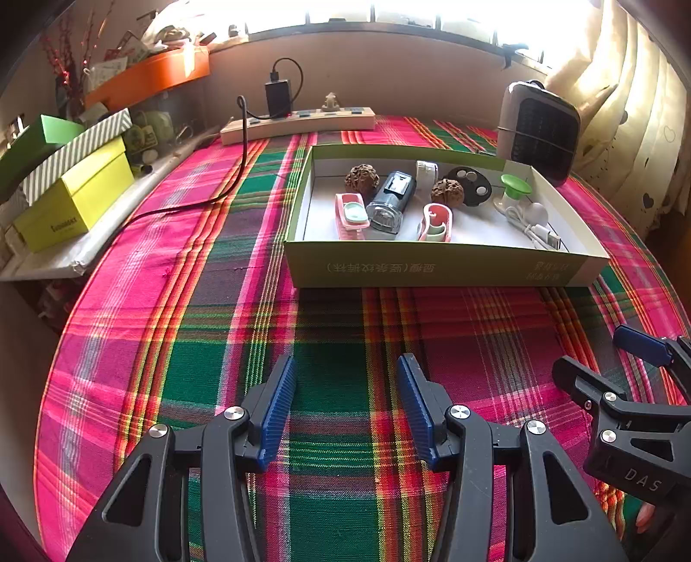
**From this vantage point, how far off is the surface at column 239, row 386? A rough figure will do. Spell it out.**
twelve centimetres

**What's the distance to the surface at column 367, row 166 from the camera position? A rough figure will do. Spell it out.**
twenty centimetres

**please estimate depth for the surface at column 171, row 219
A rough figure will do. Spell it out.**
twenty-two centimetres

**what depth is the surface at column 508, row 400 at
A rough figure will do. Spell it out.**
eleven centimetres

